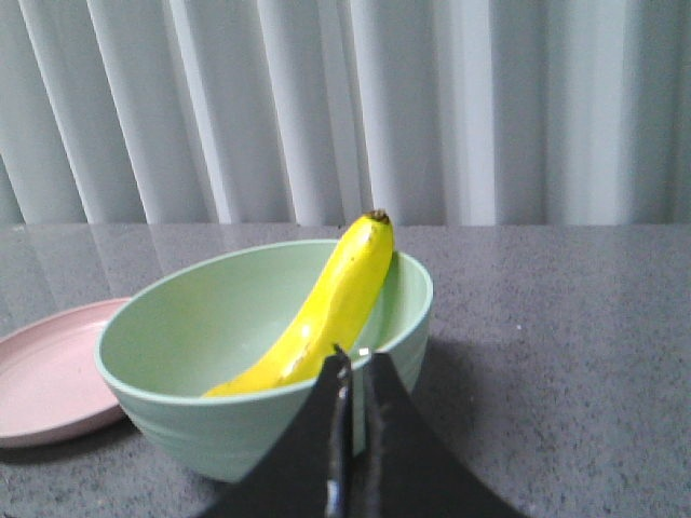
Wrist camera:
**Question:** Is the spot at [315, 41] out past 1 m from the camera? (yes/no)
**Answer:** no

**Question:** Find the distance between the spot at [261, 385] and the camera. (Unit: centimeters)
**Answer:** 33.0 cm

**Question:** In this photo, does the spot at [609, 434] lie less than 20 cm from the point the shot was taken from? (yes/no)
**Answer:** no

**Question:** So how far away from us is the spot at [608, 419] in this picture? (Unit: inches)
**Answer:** 12.7 in

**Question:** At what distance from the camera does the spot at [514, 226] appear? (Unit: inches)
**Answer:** 25.6 in

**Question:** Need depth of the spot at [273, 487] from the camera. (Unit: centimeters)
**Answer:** 6.8 cm

